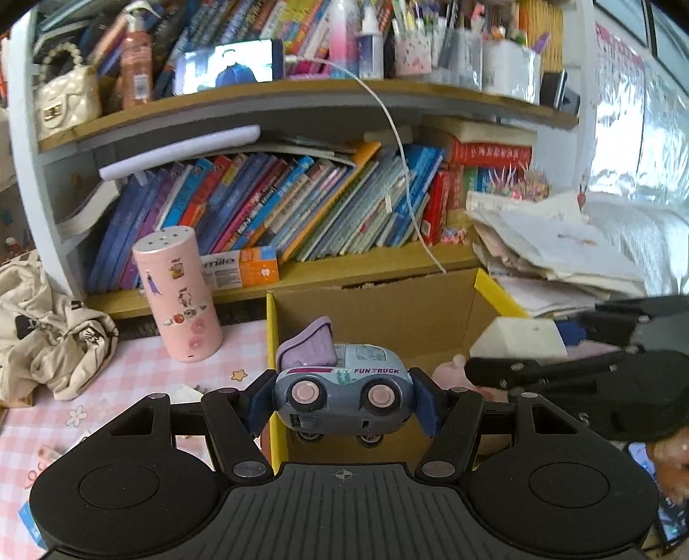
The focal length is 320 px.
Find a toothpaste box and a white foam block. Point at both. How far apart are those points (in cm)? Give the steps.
Toothpaste box: at (247, 267), depth ≈ 45.6 cm
White foam block: at (510, 337), depth ≈ 16.8 cm
Offset in the image plane ≈ 24.8 cm
Depth offset = 45.6 - 16.8 = 28.8 cm
Straight-line distance = √(offset in the image plane² + depth offset²) = √(24.8² + 28.8²) = 38.0 cm
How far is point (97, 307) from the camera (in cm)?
42.1
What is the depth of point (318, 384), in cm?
11.7
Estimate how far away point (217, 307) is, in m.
0.481
